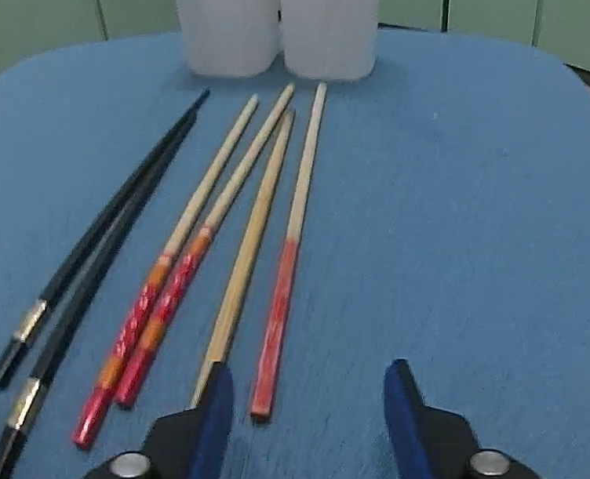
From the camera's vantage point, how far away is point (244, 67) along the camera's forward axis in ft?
1.103

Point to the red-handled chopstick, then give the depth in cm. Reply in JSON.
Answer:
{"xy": [289, 256], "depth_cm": 18.8}

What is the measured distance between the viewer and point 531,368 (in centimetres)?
14.5

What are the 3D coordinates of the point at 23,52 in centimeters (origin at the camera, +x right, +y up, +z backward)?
(-87.0, 59.8, -128.0)

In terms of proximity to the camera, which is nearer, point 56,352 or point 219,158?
point 56,352

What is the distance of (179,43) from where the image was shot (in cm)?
42.2

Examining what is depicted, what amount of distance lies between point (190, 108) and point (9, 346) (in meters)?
0.192

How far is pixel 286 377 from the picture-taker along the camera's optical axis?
0.152 metres

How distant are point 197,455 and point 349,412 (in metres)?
0.068

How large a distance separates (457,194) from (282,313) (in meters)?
0.107

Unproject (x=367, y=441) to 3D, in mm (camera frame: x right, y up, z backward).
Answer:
(21, -60, -132)

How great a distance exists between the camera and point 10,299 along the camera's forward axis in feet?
0.610

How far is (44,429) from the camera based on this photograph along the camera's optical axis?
0.454ft

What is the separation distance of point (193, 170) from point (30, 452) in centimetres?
16.2

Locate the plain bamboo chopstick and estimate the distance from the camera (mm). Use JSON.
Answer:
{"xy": [249, 241], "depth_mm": 196}

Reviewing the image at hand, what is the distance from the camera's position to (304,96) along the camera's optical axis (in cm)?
30.9

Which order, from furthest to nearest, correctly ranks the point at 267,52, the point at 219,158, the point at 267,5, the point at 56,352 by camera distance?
1. the point at 267,52
2. the point at 267,5
3. the point at 219,158
4. the point at 56,352

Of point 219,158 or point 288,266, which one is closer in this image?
point 288,266

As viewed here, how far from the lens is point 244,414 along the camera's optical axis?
14.2cm
